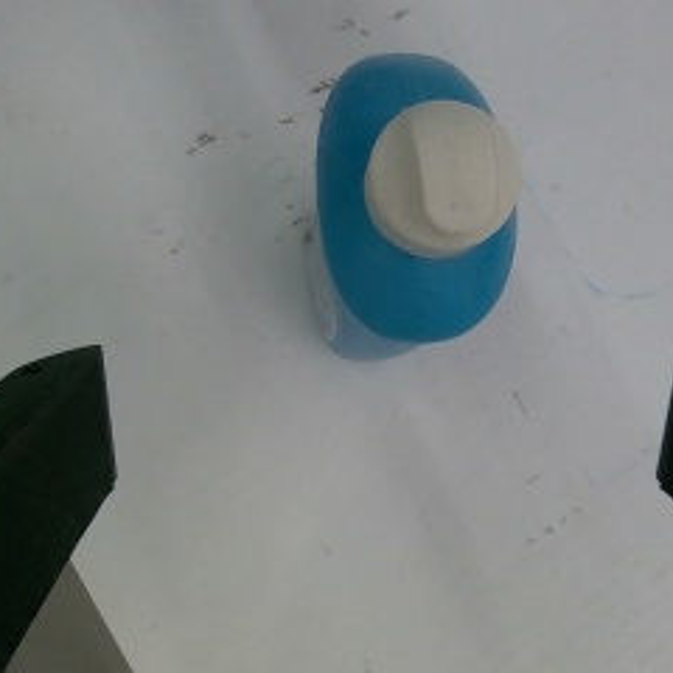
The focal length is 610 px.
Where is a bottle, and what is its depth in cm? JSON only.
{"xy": [419, 211], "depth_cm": 12.4}
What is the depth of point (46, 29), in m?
0.316
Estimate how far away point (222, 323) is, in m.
0.313
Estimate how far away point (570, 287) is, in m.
0.323
